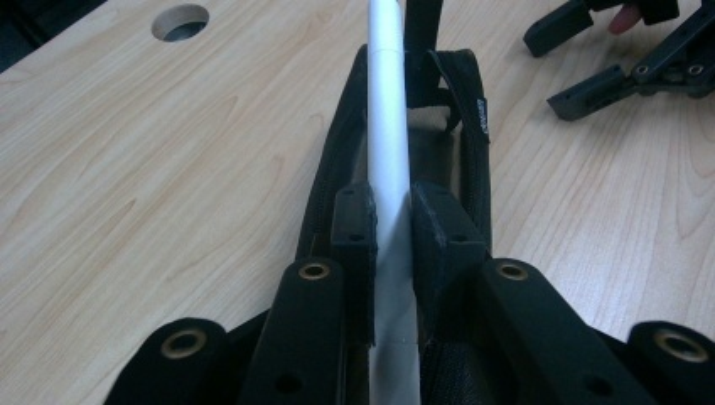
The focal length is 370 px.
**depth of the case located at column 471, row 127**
15.1 centimetres

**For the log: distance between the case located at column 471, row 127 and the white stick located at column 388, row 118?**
5.0 centimetres

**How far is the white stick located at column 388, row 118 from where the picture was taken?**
11.8 centimetres

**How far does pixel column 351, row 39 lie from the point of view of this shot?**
28.3 centimetres

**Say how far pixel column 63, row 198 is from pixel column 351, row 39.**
22.8 centimetres

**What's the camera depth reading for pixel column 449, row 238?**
7.7 centimetres

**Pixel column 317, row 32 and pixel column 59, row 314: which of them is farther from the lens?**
pixel column 317, row 32

